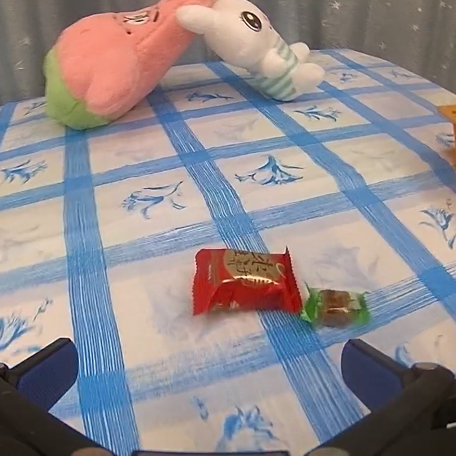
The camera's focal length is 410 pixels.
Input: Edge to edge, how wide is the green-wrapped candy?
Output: 2.3 cm
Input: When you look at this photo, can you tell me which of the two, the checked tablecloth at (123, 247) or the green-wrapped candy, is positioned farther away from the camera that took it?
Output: the checked tablecloth
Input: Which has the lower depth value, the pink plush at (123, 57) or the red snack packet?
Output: the red snack packet
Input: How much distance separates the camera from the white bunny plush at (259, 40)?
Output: 42.1 cm
